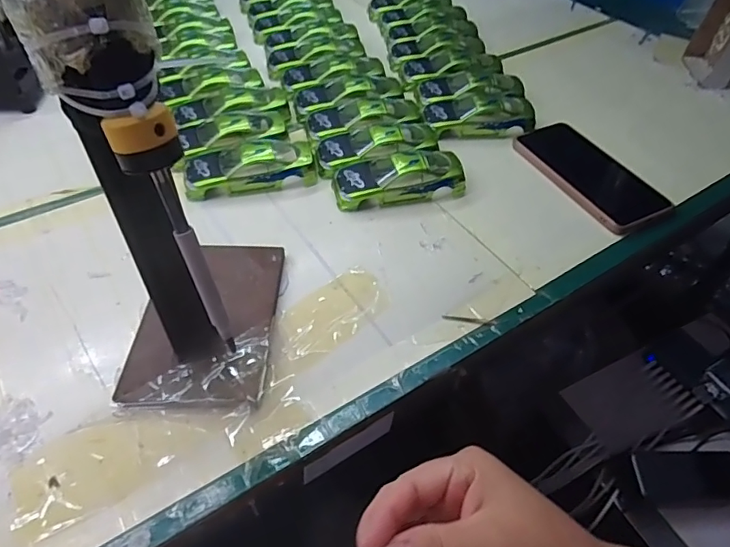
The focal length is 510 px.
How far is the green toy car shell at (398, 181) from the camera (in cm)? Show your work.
Opposite edges: (332, 188), (463, 169)
True span across the view: about 13.2 cm
Apparent span = sqrt((463 - 332)^2 + (188 - 169)^2) = 132 px
Distance from the camera = focal length * true span / apparent span = 510 * 13.2 / 132 = 51.0 cm
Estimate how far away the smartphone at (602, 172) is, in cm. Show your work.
Opposite edges: (529, 132), (647, 221)
True span across the view: about 15.6 cm
Apparent span = sqrt((647 - 529)^2 + (221 - 132)^2) = 148 px
Distance from the camera = focal length * true span / apparent span = 510 * 15.6 / 148 = 53.8 cm
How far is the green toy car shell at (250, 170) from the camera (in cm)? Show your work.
Opposite edges: (184, 178), (314, 159)
True span across the view: about 13.2 cm
Apparent span = sqrt((314 - 184)^2 + (178 - 159)^2) = 131 px
Distance from the camera = focal length * true span / apparent span = 510 * 13.2 / 131 = 51.4 cm
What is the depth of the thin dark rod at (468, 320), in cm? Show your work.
Opposite edges: (442, 316), (494, 324)
True span across the view: about 4.3 cm
Apparent span = sqrt((494 - 442)^2 + (324 - 316)^2) = 53 px
Distance from the camera = focal length * true span / apparent span = 510 * 4.3 / 53 = 41.4 cm
